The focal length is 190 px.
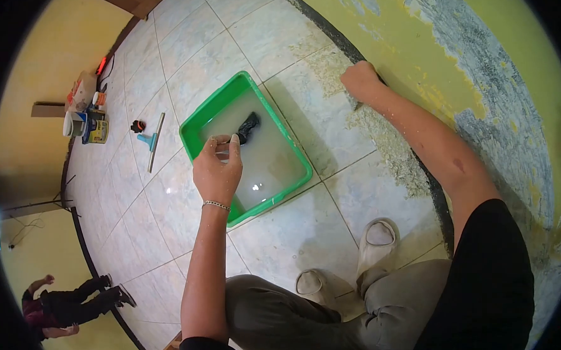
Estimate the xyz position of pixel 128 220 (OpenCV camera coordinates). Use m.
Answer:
(-0.940, 0.268, 0.899)

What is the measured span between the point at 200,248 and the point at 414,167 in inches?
22.60

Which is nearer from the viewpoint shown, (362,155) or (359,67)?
(359,67)

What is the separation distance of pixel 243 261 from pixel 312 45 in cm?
82.9

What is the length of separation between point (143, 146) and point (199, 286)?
2.735ft

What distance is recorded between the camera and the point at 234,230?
0.677 m

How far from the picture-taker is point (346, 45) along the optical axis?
1.598 feet

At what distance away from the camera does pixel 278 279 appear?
63.0 centimetres

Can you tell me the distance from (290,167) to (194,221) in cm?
46.3

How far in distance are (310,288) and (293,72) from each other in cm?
73.0

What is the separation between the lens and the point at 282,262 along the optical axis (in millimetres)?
624

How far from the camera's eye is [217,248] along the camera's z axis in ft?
0.924

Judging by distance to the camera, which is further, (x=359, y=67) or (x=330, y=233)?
(x=330, y=233)

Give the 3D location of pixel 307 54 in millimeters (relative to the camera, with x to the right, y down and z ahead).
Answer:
(91, -420, 576)

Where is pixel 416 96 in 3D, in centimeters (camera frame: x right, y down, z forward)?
(28.7, -17.3, 31.5)

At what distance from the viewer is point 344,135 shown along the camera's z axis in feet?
1.831

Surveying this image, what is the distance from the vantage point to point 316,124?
1.904 feet

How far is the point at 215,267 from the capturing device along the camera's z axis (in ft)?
0.880

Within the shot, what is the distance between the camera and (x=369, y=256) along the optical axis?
18.71 inches

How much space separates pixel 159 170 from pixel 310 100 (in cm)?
71.6
